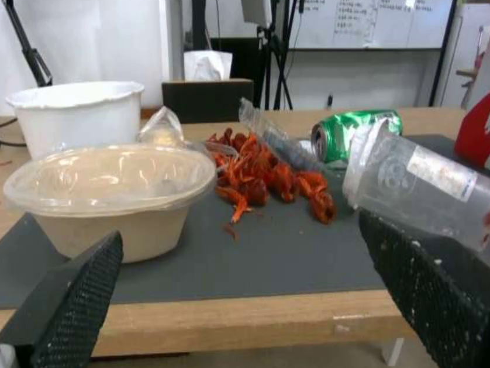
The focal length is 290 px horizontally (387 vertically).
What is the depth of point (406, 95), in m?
2.873
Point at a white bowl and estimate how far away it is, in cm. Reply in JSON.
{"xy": [75, 115], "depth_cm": 42.9}
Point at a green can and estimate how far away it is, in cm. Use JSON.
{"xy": [333, 134], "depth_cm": 46.7}
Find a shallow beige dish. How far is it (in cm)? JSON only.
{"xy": [81, 181], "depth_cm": 34.3}
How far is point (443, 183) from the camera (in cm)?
30.0
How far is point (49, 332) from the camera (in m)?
0.071
